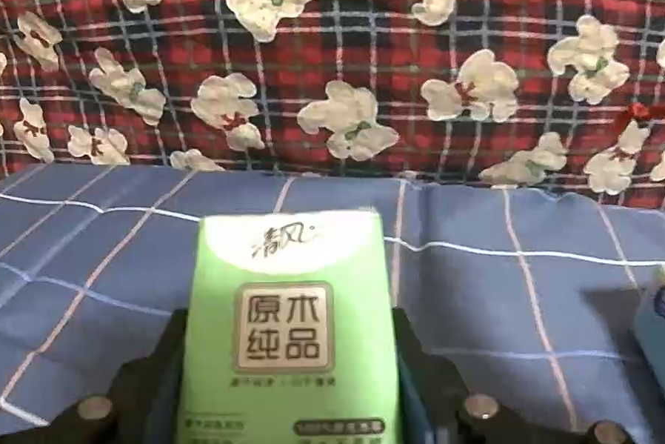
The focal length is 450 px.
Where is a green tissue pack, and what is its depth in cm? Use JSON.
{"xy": [290, 379], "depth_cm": 9.1}
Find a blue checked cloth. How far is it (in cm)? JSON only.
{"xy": [18, 313], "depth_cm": 23.4}
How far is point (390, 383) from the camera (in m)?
0.09
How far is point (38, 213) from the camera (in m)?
0.34
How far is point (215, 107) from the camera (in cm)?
36.4
